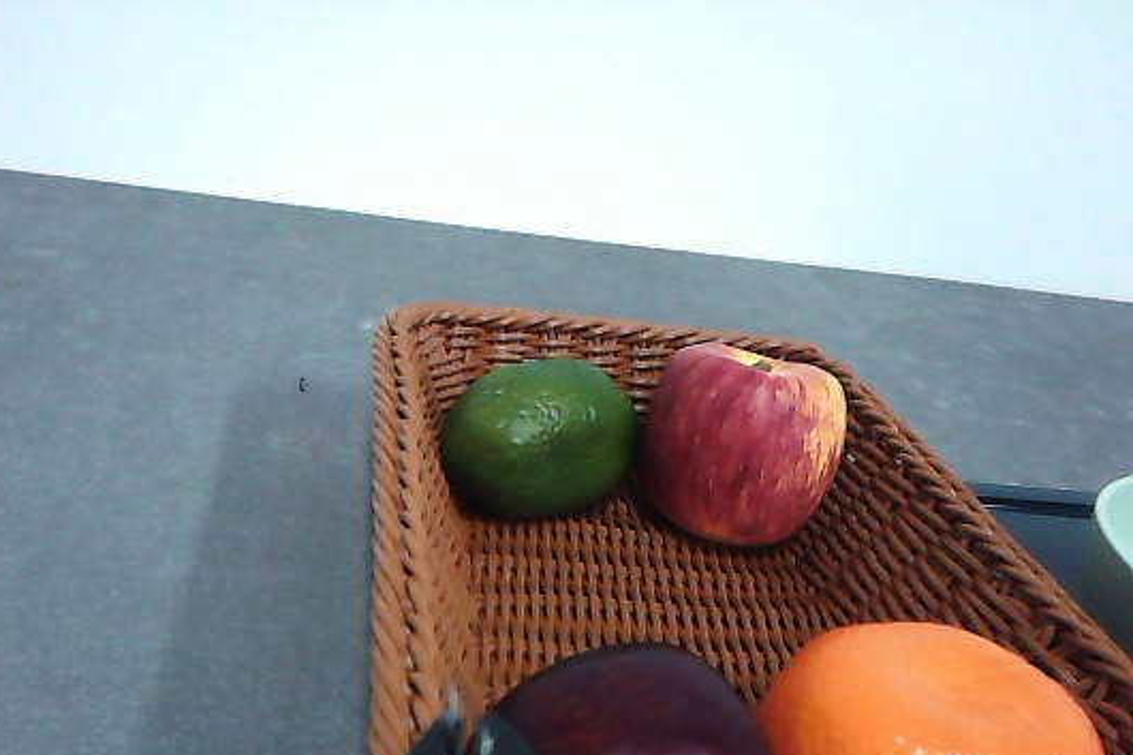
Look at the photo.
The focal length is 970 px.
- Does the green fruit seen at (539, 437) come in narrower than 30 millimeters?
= No
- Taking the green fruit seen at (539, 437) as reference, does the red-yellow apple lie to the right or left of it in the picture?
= right
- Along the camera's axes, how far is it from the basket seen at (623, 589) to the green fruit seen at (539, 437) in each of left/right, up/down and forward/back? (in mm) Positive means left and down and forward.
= [30, -53, -6]
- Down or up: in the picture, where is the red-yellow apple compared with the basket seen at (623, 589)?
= up
